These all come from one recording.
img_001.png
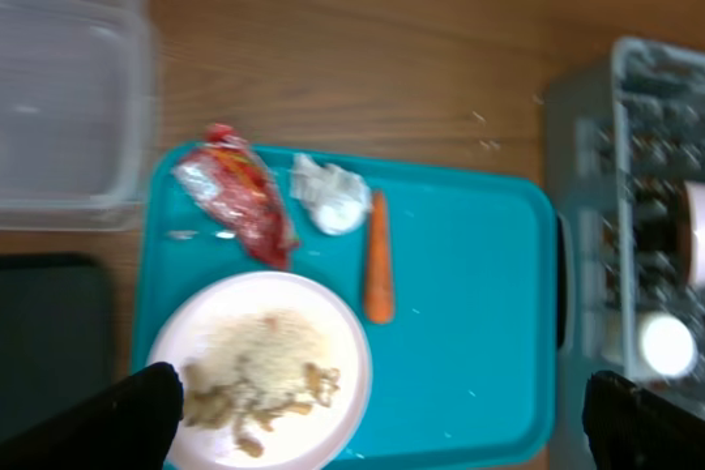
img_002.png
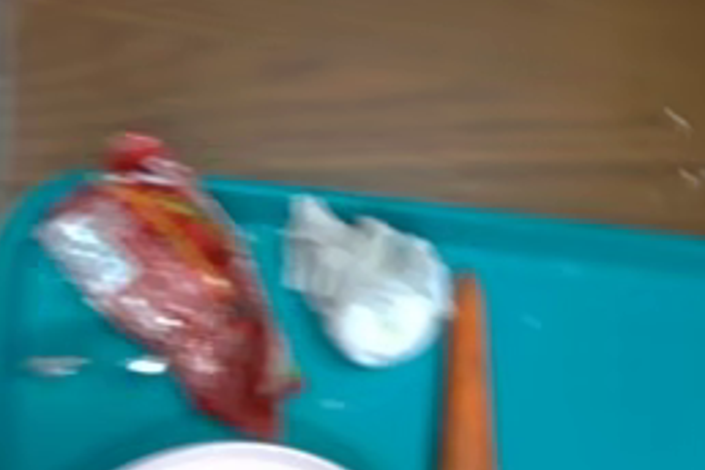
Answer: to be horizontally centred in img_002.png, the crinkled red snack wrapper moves right.
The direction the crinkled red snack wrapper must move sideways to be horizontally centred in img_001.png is right.
